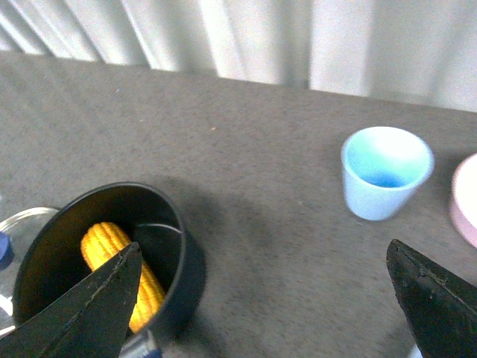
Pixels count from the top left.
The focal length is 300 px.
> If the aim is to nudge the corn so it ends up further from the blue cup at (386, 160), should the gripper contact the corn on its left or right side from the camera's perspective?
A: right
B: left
A: right
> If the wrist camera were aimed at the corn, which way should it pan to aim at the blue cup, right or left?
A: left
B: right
B: right
